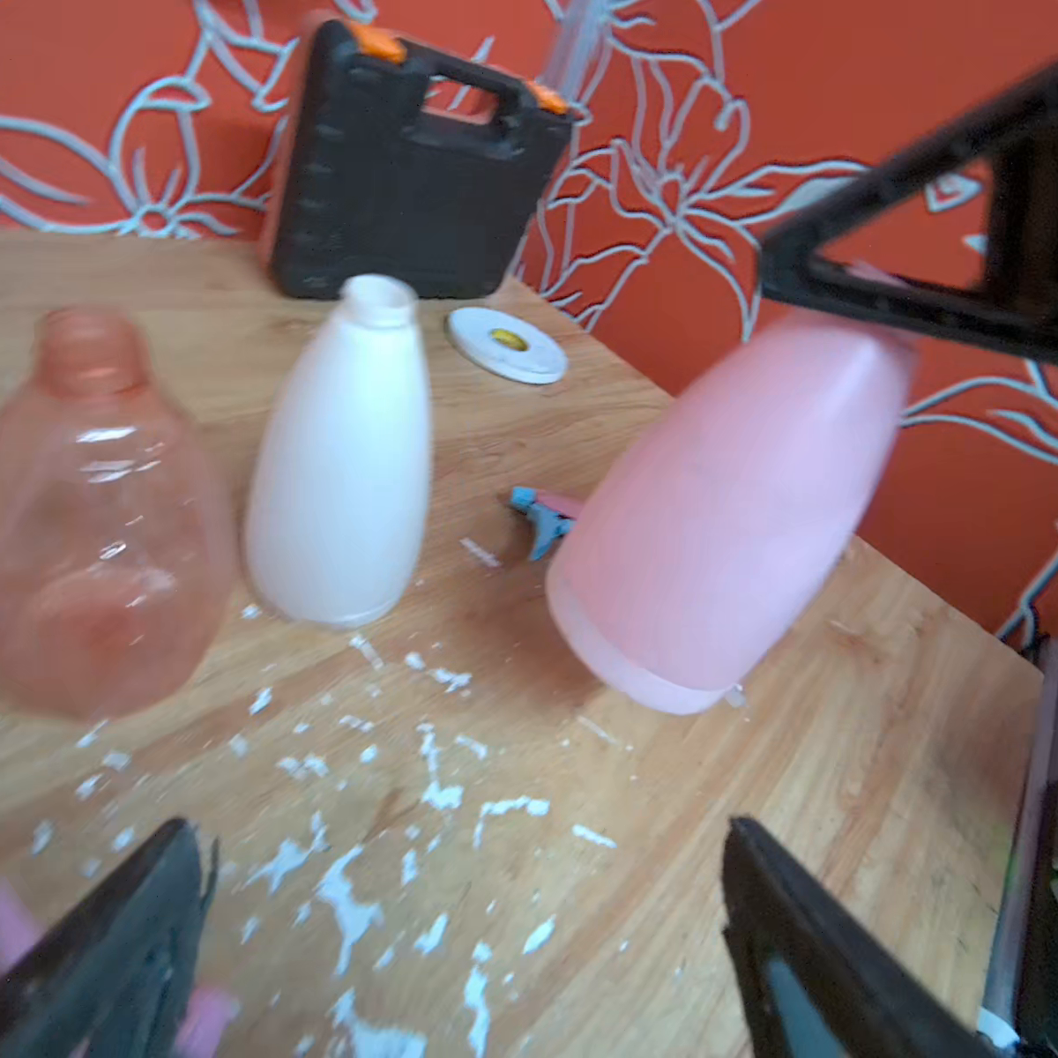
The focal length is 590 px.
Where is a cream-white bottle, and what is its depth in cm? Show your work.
Position in the image: (336, 516)
Endpoints: (317, 621), (379, 276)
Span in pixels = sqrt((379 - 317)^2 + (621 - 276)^2) = 351 px
Real span ≈ 14.2 cm
Depth = focal length * real span / span in pixels = 590 * 14.2 / 351 = 23.9 cm
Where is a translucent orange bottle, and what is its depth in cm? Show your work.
Position in the image: (95, 560)
Endpoints: (57, 712), (142, 337)
Span in pixels = sqrt((142 - 57)^2 + (712 - 337)^2) = 385 px
Real span ≈ 13.0 cm
Depth = focal length * real span / span in pixels = 590 * 13.0 / 385 = 19.9 cm
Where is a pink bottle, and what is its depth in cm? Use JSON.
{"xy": [718, 519], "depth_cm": 19.1}
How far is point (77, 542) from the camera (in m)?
0.18
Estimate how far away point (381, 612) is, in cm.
29.1
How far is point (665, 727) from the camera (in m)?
0.30
